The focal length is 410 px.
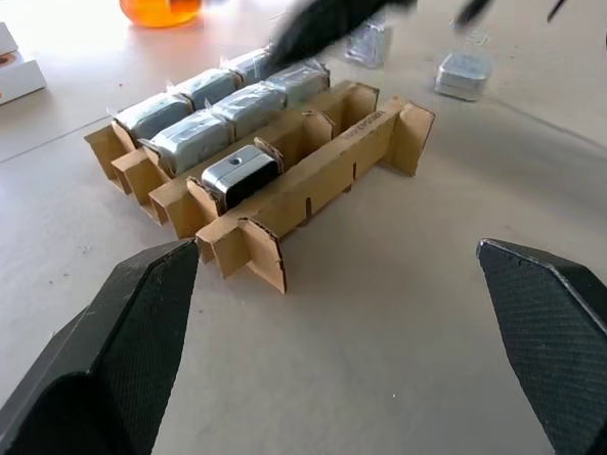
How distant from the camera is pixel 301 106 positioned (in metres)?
0.288

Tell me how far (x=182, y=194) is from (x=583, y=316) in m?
0.205

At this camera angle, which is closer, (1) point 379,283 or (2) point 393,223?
(1) point 379,283

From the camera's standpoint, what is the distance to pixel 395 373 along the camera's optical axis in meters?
0.185

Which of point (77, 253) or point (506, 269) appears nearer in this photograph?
point (506, 269)

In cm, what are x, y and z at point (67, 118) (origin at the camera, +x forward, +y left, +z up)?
(34.2, 20.3, 9.4)

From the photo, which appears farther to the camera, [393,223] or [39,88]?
[39,88]

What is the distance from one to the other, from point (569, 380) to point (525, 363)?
0.014 metres

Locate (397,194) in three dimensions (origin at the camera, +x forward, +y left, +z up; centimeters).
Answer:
(27.5, -6.4, 2.2)

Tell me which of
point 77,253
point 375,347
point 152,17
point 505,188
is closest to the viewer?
point 375,347

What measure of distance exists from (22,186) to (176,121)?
0.384 ft

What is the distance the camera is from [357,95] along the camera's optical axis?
29.4 centimetres

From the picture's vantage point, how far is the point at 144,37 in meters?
0.459

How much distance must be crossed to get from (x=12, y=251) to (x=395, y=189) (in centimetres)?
24.3

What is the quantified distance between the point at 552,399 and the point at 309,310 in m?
0.143

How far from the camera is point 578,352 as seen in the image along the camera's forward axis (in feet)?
0.219

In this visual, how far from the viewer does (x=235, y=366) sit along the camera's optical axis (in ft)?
0.616

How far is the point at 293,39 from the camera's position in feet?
0.641

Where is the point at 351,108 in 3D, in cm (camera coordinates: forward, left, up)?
(30.2, -3.6, 8.9)

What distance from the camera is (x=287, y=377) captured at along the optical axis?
184 mm

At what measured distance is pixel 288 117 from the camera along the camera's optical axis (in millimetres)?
279

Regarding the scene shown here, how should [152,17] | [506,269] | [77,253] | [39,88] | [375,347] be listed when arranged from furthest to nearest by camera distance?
[152,17] → [39,88] → [77,253] → [375,347] → [506,269]

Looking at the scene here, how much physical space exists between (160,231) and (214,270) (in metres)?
0.049
